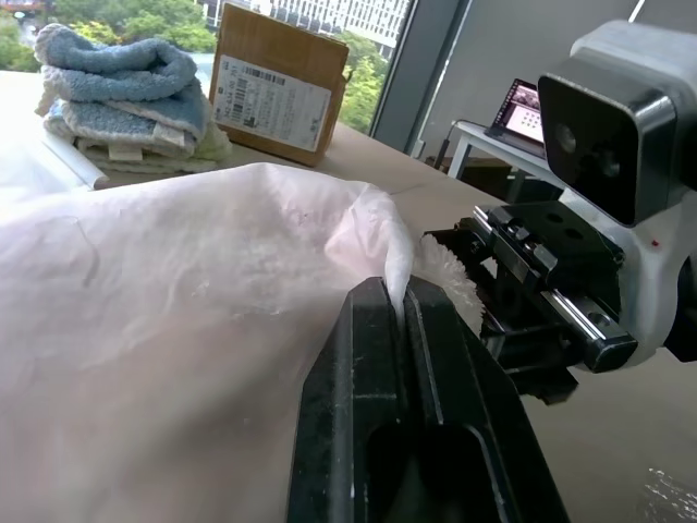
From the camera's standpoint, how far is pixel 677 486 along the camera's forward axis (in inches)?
8.39

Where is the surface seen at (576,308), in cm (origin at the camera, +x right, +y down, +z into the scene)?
(7.0, 1.3, 13.2)

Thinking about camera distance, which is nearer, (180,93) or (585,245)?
(585,245)

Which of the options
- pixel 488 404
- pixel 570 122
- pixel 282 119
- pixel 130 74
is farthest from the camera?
pixel 282 119

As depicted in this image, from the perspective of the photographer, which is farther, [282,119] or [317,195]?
[282,119]

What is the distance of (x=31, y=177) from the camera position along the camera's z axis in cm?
26.4

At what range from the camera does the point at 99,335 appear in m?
0.09

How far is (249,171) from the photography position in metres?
0.14

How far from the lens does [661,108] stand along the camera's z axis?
97 mm

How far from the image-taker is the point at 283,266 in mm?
110

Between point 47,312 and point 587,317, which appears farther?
point 587,317

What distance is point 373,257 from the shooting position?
108 millimetres

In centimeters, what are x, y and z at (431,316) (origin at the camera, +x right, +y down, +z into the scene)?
(1.4, 0.9, 7.6)

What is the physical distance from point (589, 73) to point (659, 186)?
1.38 inches

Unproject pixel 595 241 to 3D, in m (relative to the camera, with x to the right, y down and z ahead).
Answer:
(0.082, -0.008, 0.143)

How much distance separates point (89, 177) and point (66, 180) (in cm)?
1.4

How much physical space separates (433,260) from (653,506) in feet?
0.56

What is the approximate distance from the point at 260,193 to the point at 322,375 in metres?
0.08

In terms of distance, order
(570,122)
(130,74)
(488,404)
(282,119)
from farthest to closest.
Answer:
(282,119) > (130,74) > (570,122) > (488,404)

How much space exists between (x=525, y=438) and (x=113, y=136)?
1.089 ft

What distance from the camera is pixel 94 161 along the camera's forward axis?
0.31 meters

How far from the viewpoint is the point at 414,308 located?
0.258 feet

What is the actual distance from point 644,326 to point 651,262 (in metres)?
0.02
